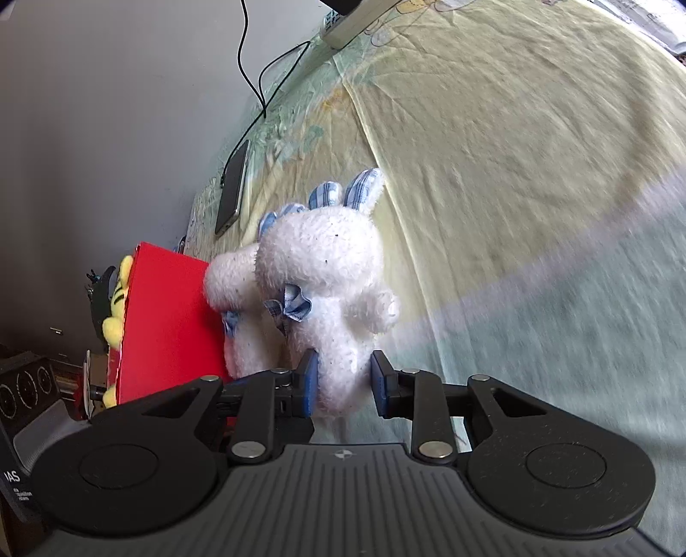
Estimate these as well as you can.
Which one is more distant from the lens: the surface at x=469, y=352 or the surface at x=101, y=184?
The surface at x=101, y=184
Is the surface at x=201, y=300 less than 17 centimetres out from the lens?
No
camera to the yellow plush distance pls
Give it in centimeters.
26.9 centimetres
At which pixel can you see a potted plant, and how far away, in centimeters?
No potted plant in view
